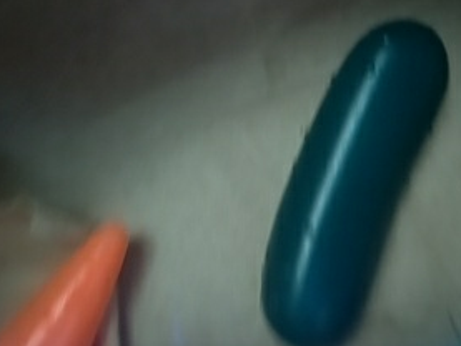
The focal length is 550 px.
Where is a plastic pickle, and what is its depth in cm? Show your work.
Position in the image: (355, 185)
Edges: (287, 344), (411, 20)
Size in pixels = √((411 - 287)² + (344 - 20)²) = 347 px
Real size ≈ 7.4 cm
Depth = focal length × real size / size in pixels = 550 × 7.4 / 347 = 11.7 cm
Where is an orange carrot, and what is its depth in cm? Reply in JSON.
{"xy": [59, 306], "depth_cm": 12.2}
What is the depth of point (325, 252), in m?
0.11
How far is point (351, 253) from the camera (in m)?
0.12
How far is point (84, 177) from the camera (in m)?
0.13
